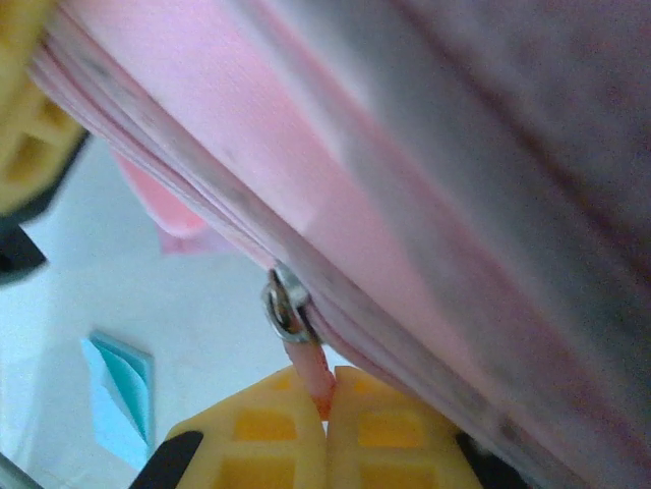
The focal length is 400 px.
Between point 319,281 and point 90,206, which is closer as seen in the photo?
point 319,281

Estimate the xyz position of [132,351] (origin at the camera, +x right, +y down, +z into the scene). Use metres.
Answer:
(-0.106, 0.060, 0.220)

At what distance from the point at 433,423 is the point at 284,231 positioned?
0.132ft

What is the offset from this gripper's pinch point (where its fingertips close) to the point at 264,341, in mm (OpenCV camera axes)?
(-27, 9, 84)

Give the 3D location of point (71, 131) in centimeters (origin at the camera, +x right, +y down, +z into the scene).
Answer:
(-5.0, -2.2, 7.9)

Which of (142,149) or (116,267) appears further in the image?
(116,267)

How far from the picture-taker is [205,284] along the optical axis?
0.619 ft

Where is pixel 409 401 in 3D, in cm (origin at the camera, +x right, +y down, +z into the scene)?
(1.6, 2.9, 7.3)

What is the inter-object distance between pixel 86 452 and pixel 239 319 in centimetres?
18.1

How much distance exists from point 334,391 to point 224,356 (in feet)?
0.414

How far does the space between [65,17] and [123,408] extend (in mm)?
222

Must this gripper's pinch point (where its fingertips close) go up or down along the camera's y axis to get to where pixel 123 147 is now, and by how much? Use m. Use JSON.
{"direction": "up", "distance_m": 0.049}

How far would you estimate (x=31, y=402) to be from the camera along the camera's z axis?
292 mm

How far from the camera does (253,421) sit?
70 mm

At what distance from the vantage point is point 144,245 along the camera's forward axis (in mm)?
204

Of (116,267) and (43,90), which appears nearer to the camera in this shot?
(43,90)

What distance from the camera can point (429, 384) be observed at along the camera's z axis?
61 mm

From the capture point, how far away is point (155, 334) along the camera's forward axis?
0.212 metres

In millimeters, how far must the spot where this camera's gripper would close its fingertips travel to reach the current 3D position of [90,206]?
190

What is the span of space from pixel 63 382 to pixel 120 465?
68 millimetres

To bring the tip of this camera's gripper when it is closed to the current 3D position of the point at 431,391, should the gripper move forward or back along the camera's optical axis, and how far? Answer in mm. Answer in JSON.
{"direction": "back", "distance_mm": 32}

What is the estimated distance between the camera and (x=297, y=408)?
72 millimetres

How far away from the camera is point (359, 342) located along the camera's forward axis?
0.206 ft

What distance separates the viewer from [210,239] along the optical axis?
0.599ft

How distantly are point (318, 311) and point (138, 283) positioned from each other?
0.583ft
